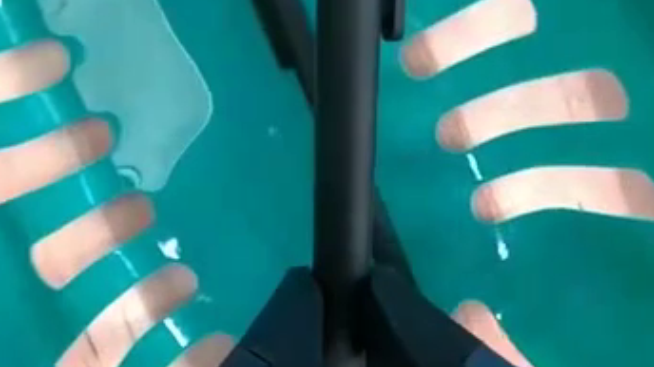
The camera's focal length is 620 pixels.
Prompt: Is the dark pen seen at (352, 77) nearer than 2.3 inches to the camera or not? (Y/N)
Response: N

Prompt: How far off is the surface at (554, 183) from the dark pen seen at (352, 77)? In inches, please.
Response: around 4.6 inches

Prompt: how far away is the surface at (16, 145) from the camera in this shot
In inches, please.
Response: around 6.5 inches

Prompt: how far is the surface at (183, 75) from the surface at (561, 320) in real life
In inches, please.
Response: around 5.4 inches

